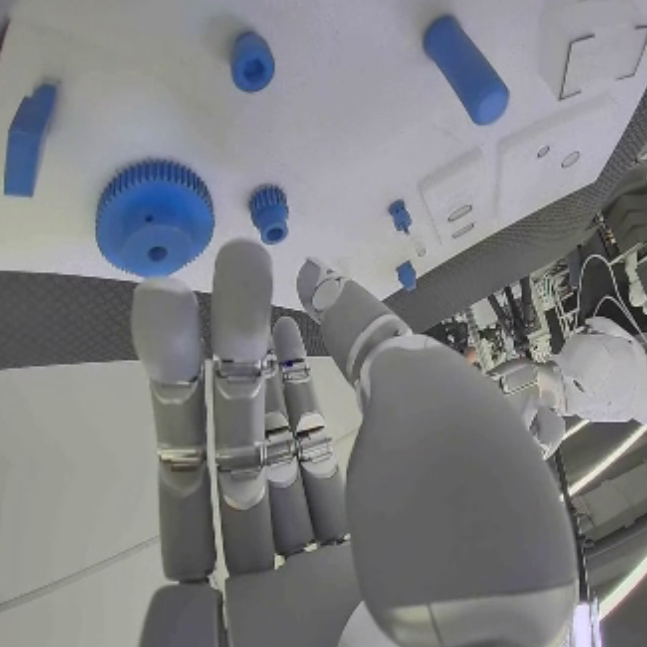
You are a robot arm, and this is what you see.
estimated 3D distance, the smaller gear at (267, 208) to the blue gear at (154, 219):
2.3 inches
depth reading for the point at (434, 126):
5.5 inches
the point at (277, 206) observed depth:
5.8 inches
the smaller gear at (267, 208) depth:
5.7 inches
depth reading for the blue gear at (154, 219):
4.3 inches
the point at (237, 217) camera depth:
6.2 inches
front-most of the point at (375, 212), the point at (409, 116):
The point at (409, 116)
